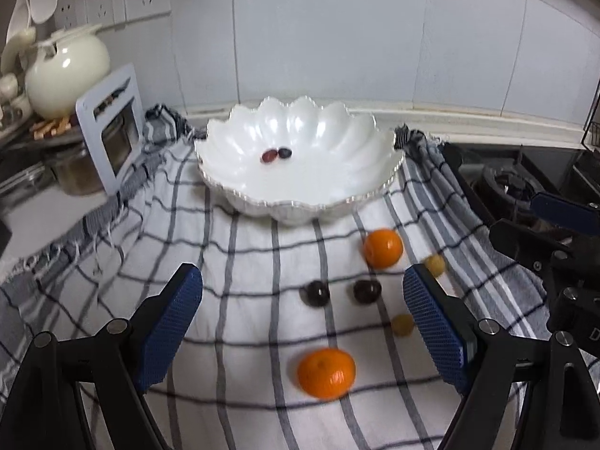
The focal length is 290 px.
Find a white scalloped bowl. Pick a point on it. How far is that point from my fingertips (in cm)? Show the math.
Where the fingertips would meet: pixel (301, 264), depth ≈ 13.1 cm
White scalloped bowl: pixel (344, 161), depth ≈ 46.4 cm
Ahead = object depth - fingertip depth = 46.4 - 13.1 = 33.3 cm
Right of the fingertips ≈ 6.7 cm
Down from the fingertips ≈ -7.6 cm
Total distance = √(ahead² + right² + down²) = √(33.3² + 6.7² + (-7.6)²) = 34.8 cm
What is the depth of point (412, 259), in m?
0.316
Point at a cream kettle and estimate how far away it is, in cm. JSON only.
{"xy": [70, 62], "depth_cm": 29.3}
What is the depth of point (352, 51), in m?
0.478
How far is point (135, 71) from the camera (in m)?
0.451
